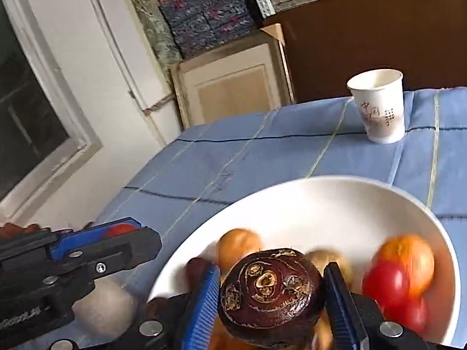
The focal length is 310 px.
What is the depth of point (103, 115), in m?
1.281
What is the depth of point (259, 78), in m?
1.284
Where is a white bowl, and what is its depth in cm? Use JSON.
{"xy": [346, 214], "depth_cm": 29.3}
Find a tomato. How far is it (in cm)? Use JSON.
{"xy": [386, 281], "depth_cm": 17.0}
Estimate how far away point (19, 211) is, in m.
0.977
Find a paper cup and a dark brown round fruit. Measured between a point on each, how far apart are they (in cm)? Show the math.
Paper cup: pixel (377, 91), depth ≈ 34.0 cm
Dark brown round fruit: pixel (271, 295), depth ≈ 10.9 cm
Offset in the image plane ≈ 20.1 cm
Depth offset = 34.0 − 10.9 = 23.1 cm
Total distance = √(offset in the image plane² + depth offset²) = √(20.1² + 23.1²) = 30.6 cm
